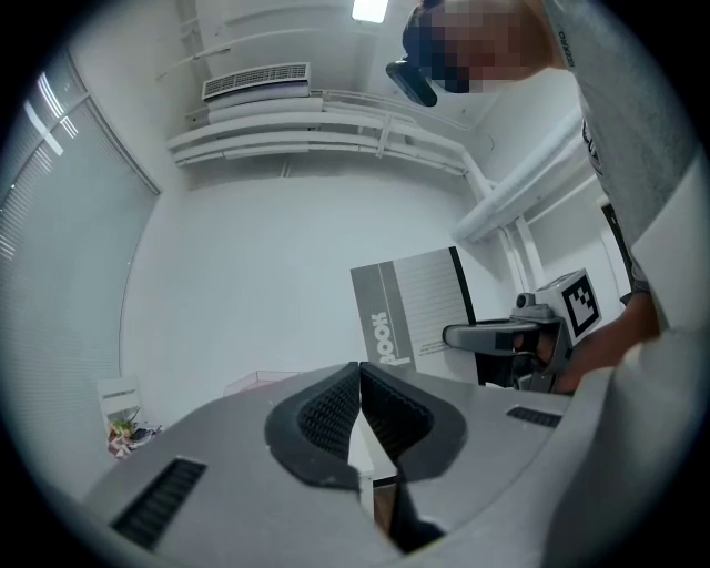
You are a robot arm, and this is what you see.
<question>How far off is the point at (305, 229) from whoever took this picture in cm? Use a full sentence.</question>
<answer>Looking through the camera, the point at (305, 229) is about 125.0 cm away.</answer>
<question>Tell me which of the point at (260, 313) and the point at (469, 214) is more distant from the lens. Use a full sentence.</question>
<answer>Between the point at (260, 313) and the point at (469, 214), the more distant from the lens is the point at (469, 214).</answer>
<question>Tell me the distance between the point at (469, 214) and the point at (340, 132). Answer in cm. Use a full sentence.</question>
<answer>The segment joining the point at (469, 214) and the point at (340, 132) has a length of 135.6 cm.</answer>
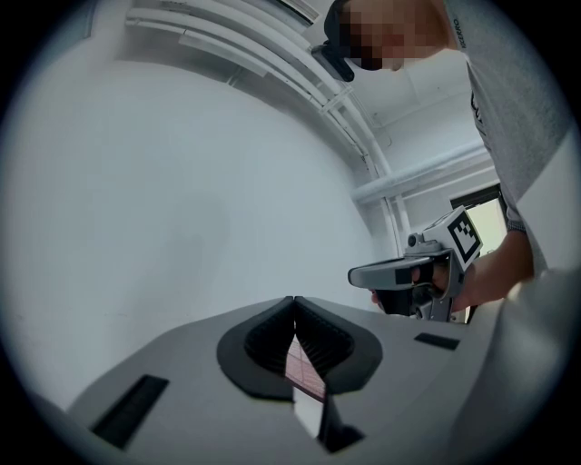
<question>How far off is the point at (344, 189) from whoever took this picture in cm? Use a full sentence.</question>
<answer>Looking through the camera, the point at (344, 189) is about 151.6 cm away.</answer>
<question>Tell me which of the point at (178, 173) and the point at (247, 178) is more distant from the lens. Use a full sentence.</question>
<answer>Between the point at (178, 173) and the point at (247, 178), the more distant from the lens is the point at (247, 178).</answer>
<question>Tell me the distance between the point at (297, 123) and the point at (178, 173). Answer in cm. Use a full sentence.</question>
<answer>The segment joining the point at (297, 123) and the point at (178, 173) has a length of 128.3 cm.</answer>
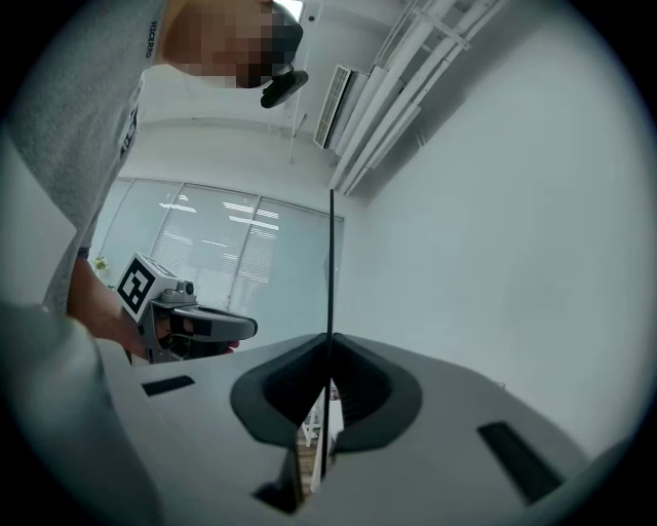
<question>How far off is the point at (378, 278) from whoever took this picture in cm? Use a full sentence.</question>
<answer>Looking through the camera, the point at (378, 278) is about 143.3 cm away.</answer>
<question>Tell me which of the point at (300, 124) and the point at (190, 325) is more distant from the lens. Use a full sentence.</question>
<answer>Between the point at (300, 124) and the point at (190, 325), the more distant from the lens is the point at (300, 124).</answer>
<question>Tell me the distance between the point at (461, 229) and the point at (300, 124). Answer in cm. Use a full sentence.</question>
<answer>The segment joining the point at (461, 229) and the point at (300, 124) has a length of 212.6 cm.</answer>
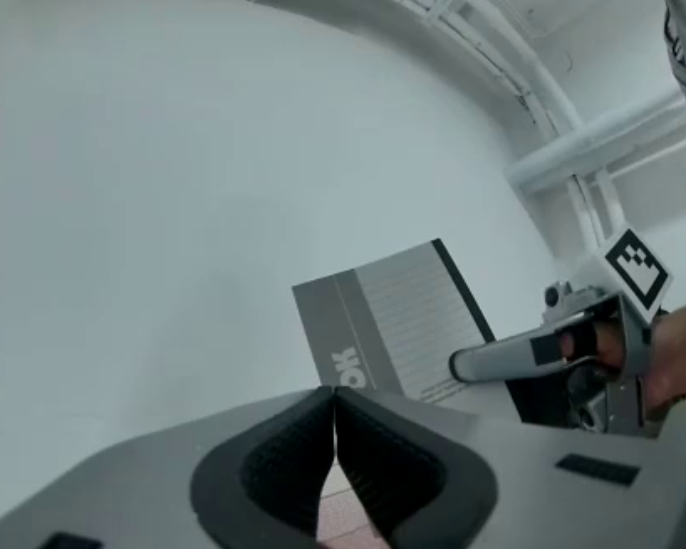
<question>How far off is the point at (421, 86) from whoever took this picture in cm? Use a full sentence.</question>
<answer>Looking through the camera, the point at (421, 86) is about 115.4 cm away.</answer>
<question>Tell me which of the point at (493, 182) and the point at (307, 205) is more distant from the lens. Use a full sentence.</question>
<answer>Between the point at (493, 182) and the point at (307, 205), the more distant from the lens is the point at (493, 182).</answer>
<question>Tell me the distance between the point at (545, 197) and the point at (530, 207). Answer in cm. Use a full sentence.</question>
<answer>The segment joining the point at (545, 197) and the point at (530, 207) has a length of 26.8 cm.</answer>
